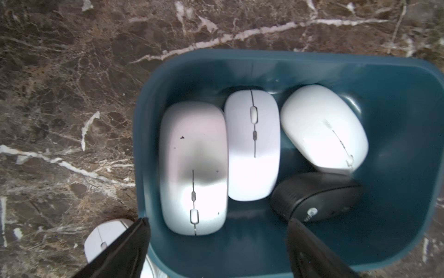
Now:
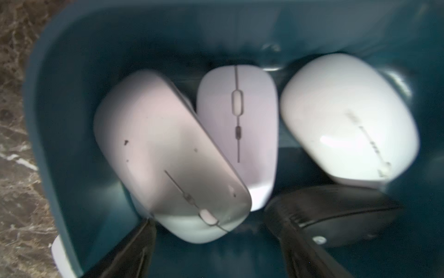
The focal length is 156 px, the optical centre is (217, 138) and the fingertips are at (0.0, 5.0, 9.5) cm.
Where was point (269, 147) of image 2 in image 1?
[275, 146]
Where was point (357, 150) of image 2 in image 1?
[331, 146]
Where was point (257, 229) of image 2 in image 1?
[264, 215]
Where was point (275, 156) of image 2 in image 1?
[278, 152]
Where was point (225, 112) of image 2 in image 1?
[245, 121]
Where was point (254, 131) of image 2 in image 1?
[265, 134]
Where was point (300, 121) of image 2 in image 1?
[294, 127]
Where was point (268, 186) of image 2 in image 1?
[274, 176]
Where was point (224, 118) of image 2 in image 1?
[245, 125]
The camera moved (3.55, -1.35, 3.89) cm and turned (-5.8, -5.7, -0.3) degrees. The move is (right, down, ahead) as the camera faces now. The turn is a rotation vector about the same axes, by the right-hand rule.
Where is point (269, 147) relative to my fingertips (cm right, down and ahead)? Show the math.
Match in image 1: (275, 146)
Lens distortion: small
With the camera's turn undone = (275, 146) rotated by (5.8, 5.7, 0.3) degrees = (293, 131)
Parallax in x = 293 - 269 = 24 px
Pixels from centre = 293 - 217 = 76 px
Depth = (focal length · move right - pixels from centre · move ahead) / parallax = (156 · 3.55 - 76 · 3.89) / 24 = (553.8 - 295.64) / 24 = 258.16 / 24 = 10.8 cm
Right of the camera = (x - centre x) · depth / focal length = (269 - 217) · 10.8 / 156 = 3.6 cm
Down from the camera = (y - centre y) · depth / focal length = (147 - 138) · 10.8 / 156 = 0.6 cm
From the fingertips = (right, down, depth) - fingertips = (3.6, 0.6, 10.8) - (0.0, 5.0, 9.5) = (3.6, -4.4, 1.3) cm
Would the fingertips close on that exact spot? no
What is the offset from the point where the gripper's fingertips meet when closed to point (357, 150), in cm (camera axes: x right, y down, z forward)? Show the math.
Match in image 1: (331, 146)
Lens distortion: small
With the camera's turn undone = (331, 146) rotated by (5.8, 5.7, 0.3) degrees = (357, 131)
Parallax in y = 131 - 150 = -19 px
Pixels from centre = 131 - 138 = -7 px
Depth = (focal length · move down - pixels from centre · move ahead) / parallax = (156 · (-1.35) - (-7) · 3.89) / (-19) = (-210.6 - (-27.23)) / (-19) = -183.37 / (-19) = 9.7 cm
Right of the camera = (x - centre x) · depth / focal length = (357 - 217) · 9.7 / 156 = 8.7 cm
Down from the camera = (y - centre y) · depth / focal length = (150 - 138) · 9.7 / 156 = 0.7 cm
From the fingertips = (right, down, depth) - fingertips = (8.7, 0.7, 9.7) - (0.0, 5.0, 9.5) = (8.7, -4.3, 0.2) cm
Would the fingertips close on that exact spot? no
